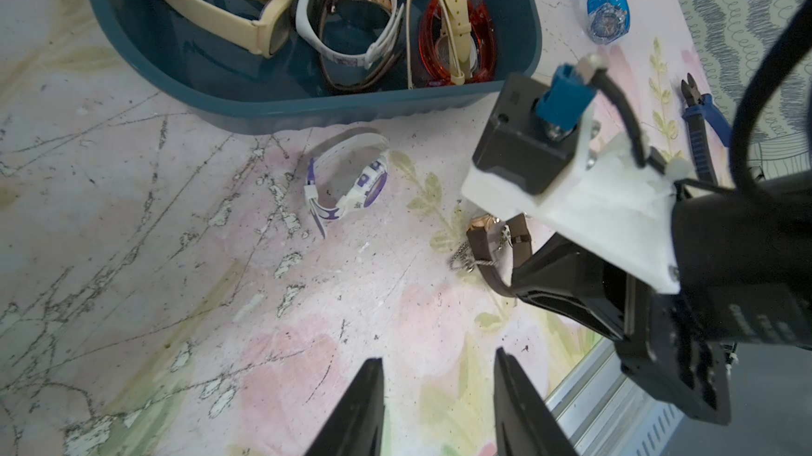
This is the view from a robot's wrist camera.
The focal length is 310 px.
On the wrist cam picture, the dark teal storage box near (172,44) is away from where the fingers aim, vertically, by 8 centimeters up.
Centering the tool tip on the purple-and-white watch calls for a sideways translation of 4 centimeters left.
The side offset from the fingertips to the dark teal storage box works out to 15 centimeters left.
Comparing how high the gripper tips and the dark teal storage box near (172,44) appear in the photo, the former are lower.
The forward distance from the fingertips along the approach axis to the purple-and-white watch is 11 centimeters.
